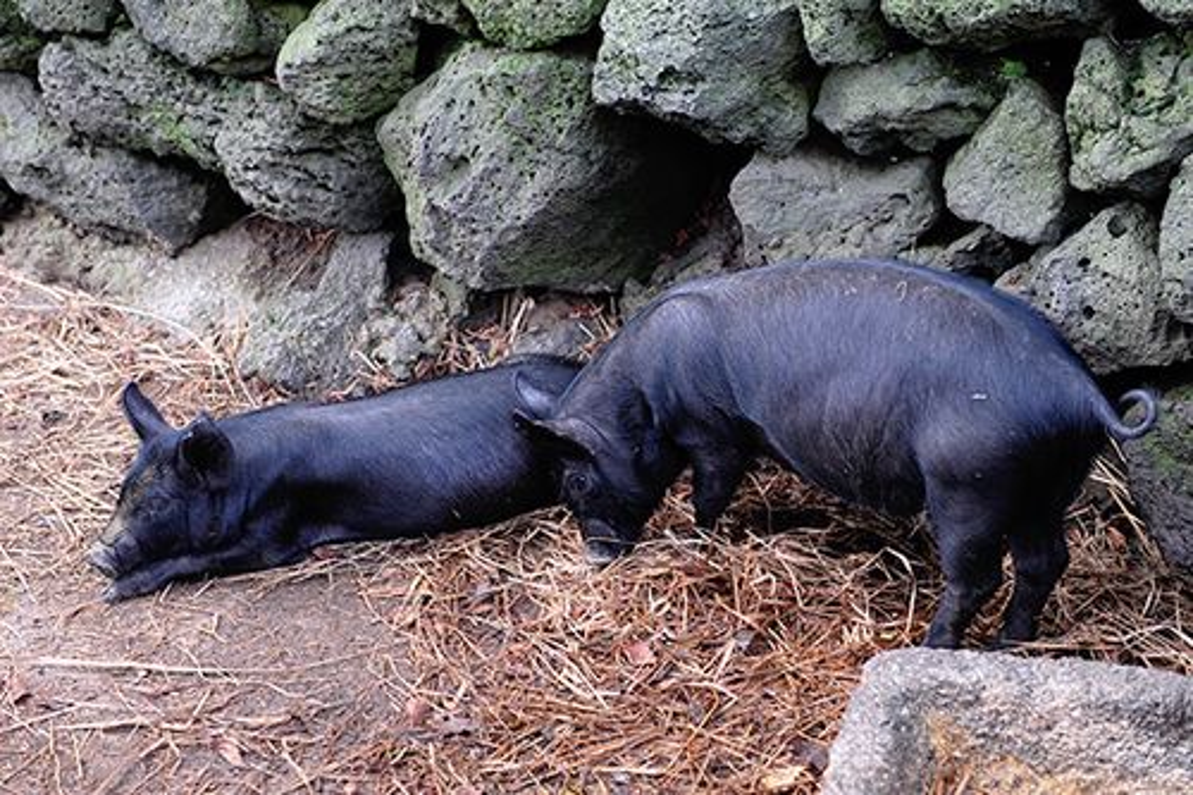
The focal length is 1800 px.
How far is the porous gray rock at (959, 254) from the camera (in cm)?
454.3
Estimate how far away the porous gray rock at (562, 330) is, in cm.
555.9
